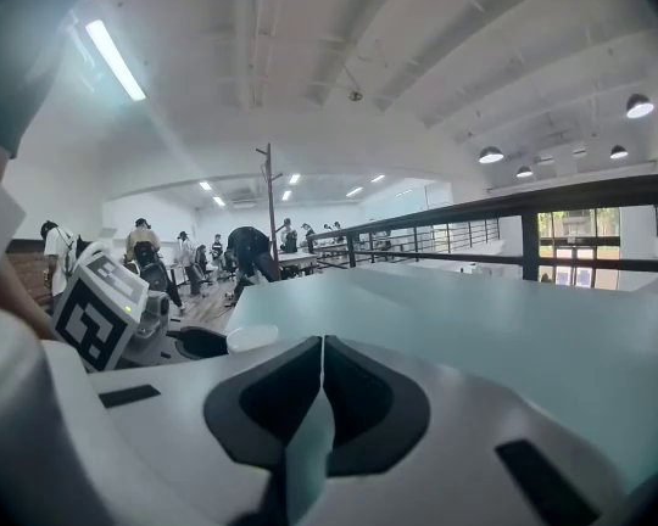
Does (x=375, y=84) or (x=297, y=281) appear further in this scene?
(x=375, y=84)

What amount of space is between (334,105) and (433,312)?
4.105 meters

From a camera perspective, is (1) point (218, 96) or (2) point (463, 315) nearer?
(2) point (463, 315)

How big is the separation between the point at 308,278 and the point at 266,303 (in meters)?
0.364

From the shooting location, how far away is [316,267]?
2.333m

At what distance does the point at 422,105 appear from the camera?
2964 mm

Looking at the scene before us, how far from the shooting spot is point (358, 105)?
304.3 centimetres

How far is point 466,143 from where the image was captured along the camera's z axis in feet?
12.592

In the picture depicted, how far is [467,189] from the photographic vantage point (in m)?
4.511

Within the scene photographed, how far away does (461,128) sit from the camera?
3.332 metres

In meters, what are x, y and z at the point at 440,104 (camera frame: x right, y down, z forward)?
(2.452, -3.396, 2.798)

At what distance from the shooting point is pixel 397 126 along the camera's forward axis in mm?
3414

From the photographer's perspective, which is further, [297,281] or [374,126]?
[374,126]

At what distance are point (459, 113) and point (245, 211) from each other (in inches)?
250.51

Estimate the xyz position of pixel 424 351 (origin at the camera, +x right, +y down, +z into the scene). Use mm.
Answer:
(159, 150, 276)

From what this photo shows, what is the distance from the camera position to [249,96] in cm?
220.9

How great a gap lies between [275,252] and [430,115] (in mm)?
4824

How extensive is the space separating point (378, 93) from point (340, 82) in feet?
3.144

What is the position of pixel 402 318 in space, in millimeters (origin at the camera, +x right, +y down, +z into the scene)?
(171, 130, 406)

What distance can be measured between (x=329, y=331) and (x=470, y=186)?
21.253 ft

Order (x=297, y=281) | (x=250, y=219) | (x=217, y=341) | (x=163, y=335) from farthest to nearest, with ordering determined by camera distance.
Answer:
(x=250, y=219) → (x=297, y=281) → (x=217, y=341) → (x=163, y=335)

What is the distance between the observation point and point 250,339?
0.180 metres

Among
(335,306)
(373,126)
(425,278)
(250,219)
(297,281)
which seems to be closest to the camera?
(335,306)
